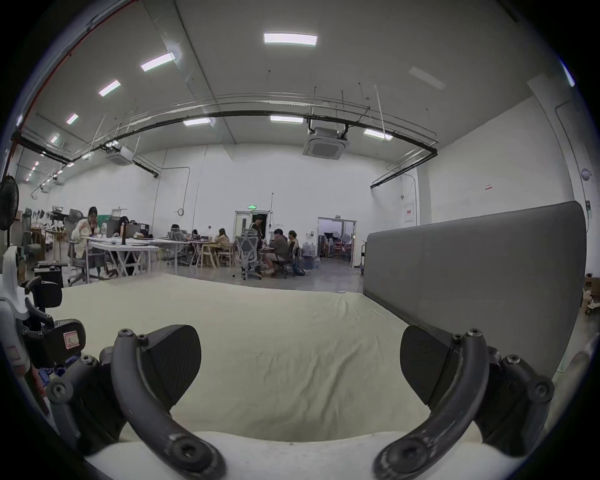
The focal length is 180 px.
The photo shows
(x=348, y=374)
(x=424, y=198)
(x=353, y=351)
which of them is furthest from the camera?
(x=424, y=198)

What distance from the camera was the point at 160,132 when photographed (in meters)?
5.277

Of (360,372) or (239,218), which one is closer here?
(360,372)

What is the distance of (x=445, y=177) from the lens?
530.1 cm

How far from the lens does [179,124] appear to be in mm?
5066

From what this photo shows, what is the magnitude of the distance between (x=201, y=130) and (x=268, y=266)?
640.0 centimetres

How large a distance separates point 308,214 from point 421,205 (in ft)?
16.175

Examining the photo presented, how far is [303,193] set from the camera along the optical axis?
7382mm

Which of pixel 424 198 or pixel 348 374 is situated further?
pixel 424 198

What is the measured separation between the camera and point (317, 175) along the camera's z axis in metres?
7.441

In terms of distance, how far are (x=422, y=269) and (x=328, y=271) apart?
5.526 m

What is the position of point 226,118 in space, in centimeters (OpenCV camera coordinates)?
(-276.4, -458.2, 533.0)

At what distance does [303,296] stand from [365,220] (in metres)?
7.109

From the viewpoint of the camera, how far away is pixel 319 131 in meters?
3.629

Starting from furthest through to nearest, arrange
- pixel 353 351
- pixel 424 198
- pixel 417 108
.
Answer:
1. pixel 424 198
2. pixel 417 108
3. pixel 353 351

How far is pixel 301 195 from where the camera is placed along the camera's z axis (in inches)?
290.41

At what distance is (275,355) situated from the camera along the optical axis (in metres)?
0.514

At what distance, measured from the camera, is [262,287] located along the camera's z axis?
344.4 cm

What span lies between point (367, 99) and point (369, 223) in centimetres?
518.1

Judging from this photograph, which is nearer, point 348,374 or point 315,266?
point 348,374

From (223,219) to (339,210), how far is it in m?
4.977

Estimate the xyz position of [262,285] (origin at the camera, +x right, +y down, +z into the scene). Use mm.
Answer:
(-775, 942, 3536)

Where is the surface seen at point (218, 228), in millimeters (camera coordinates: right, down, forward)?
(-3460, -504, 7019)
